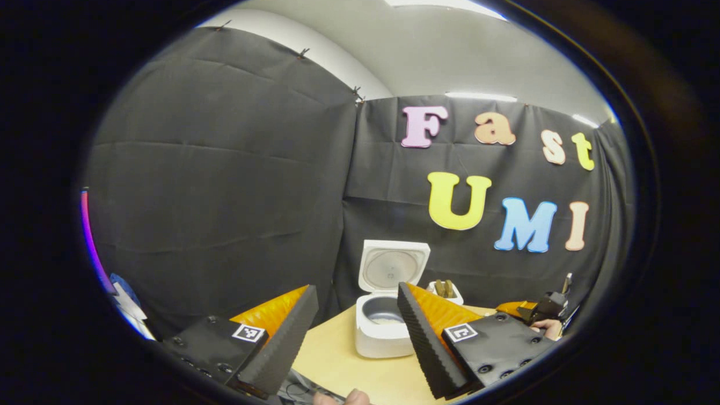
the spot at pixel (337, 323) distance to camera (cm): 67
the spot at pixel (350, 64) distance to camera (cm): 205
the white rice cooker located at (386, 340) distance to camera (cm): 37
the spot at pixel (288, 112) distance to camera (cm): 81
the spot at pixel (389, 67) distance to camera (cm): 223
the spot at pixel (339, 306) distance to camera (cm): 121
